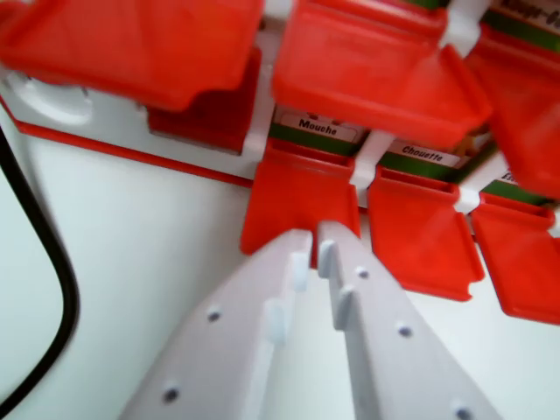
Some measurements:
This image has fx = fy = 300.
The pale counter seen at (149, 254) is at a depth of 10.6 centimetres.
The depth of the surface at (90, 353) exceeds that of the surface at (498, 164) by 3.2 centimetres.
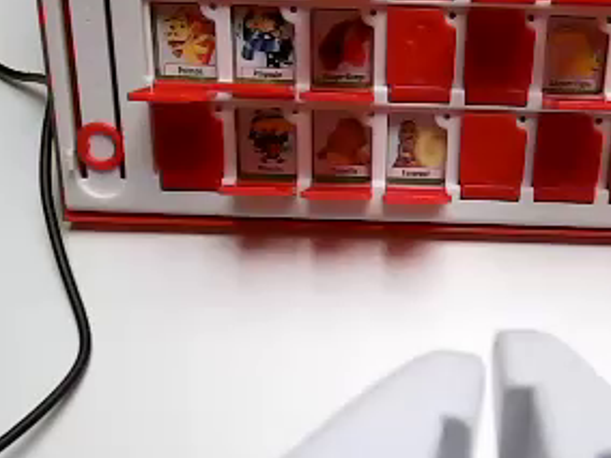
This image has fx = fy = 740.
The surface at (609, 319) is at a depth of 29.2 centimetres.
